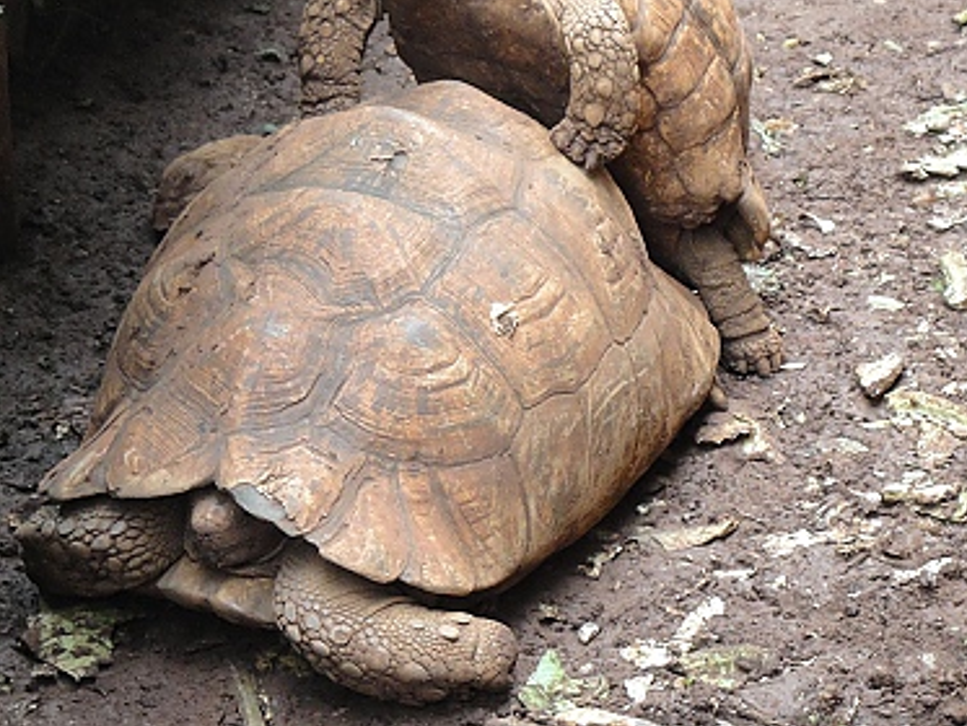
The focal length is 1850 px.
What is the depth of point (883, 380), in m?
3.980
